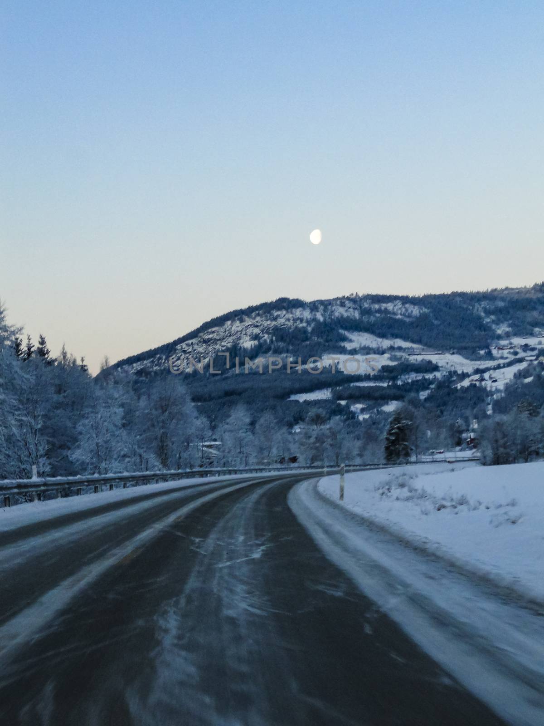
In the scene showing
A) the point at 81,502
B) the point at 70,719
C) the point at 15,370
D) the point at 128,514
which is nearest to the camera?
the point at 70,719

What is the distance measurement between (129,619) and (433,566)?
4.35 meters

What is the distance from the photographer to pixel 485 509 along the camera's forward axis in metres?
11.7

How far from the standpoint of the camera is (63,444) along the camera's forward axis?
42.8m

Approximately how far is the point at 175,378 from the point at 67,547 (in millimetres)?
47064

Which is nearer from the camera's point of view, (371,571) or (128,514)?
(371,571)

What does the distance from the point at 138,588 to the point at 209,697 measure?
9.98 ft

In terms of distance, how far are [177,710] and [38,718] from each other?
74 centimetres

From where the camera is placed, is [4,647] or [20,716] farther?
[4,647]

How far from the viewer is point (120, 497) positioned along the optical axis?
21.9 meters

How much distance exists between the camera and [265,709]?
9.83 ft

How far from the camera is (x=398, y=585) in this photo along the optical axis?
20.1 ft

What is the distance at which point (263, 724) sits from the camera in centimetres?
281

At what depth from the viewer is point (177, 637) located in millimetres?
4258

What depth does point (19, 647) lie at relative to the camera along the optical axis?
4.00m

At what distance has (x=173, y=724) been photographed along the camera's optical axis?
2820 mm

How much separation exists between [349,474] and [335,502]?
3127cm

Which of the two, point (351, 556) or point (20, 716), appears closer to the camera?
point (20, 716)

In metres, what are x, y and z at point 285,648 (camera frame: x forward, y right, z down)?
(4.00, 0.10, 2.12)

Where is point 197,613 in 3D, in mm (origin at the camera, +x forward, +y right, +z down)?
(4941, -683, 2293)

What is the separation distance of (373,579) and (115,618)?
3.10 meters

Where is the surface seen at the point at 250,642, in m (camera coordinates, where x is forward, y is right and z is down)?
(4.14, -0.16, 2.15)

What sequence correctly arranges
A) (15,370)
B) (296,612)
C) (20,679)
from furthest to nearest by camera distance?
(15,370) > (296,612) > (20,679)
